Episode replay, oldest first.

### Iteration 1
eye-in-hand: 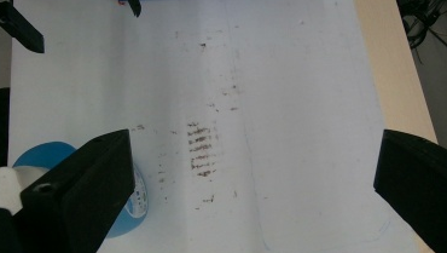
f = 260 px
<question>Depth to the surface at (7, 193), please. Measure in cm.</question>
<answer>13.3 centimetres, roughly.</answer>

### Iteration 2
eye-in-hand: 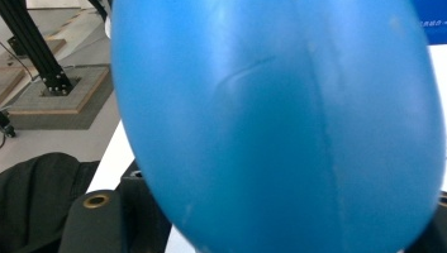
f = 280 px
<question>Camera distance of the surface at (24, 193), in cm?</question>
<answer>Maybe 31.9 centimetres.</answer>
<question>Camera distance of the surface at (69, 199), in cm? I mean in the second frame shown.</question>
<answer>I'd estimate 31.7 centimetres.</answer>
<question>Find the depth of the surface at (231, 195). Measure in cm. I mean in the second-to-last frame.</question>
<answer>33.6 centimetres or so.</answer>
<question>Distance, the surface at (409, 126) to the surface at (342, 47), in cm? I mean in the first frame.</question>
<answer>Approximately 15.5 centimetres.</answer>
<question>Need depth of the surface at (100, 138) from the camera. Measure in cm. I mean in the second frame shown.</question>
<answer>Around 127.4 centimetres.</answer>
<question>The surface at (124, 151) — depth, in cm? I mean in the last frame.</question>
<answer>25.1 centimetres.</answer>
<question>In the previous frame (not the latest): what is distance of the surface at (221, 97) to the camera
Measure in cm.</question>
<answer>I'd say 36.0 centimetres.</answer>
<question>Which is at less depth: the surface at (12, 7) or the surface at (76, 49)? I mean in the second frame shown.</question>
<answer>The surface at (12, 7) is nearer the lens.</answer>
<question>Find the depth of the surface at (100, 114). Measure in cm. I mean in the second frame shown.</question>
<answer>That's 140.5 centimetres.</answer>
